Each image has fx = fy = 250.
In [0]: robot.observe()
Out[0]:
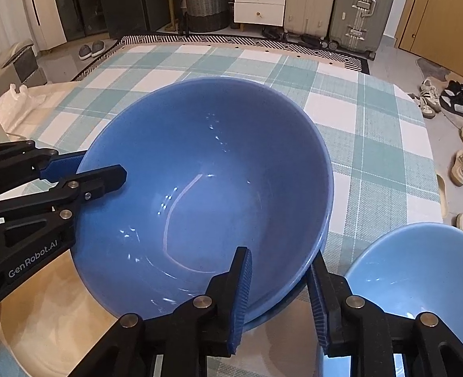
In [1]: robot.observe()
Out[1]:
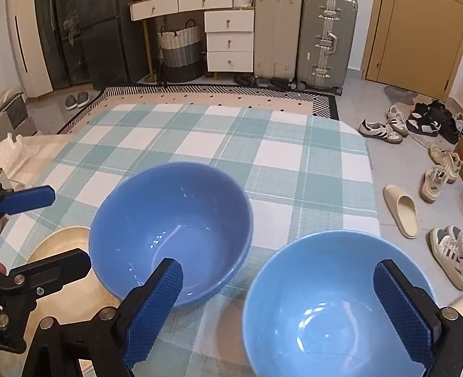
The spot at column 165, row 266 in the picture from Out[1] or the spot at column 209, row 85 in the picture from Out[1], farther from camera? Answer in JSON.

{"value": "spot at column 209, row 85 in the picture from Out[1]"}

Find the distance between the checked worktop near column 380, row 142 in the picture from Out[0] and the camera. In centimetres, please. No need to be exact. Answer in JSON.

{"value_cm": 28}

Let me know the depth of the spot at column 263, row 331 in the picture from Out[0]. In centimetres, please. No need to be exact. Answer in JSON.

{"value_cm": 18}

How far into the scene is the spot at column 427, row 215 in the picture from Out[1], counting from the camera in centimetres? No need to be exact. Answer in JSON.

{"value_cm": 81}

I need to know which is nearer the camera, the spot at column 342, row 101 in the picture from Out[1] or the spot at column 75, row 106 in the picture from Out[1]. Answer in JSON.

{"value": "spot at column 342, row 101 in the picture from Out[1]"}

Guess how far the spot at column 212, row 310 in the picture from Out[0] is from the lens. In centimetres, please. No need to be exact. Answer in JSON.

{"value_cm": 7}

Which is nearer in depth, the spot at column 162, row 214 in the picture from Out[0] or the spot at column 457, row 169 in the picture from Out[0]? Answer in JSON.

{"value": "spot at column 162, row 214 in the picture from Out[0]"}

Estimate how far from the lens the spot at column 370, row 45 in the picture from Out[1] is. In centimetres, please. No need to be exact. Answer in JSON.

{"value_cm": 162}

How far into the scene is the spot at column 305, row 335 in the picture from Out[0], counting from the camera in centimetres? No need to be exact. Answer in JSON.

{"value_cm": 17}

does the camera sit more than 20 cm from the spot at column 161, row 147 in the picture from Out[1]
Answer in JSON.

{"value": true}

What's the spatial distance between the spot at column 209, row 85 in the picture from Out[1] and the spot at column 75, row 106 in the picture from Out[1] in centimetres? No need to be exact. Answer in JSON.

{"value_cm": 127}

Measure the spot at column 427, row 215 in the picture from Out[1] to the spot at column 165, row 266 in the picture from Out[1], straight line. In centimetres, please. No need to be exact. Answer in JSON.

{"value_cm": 112}

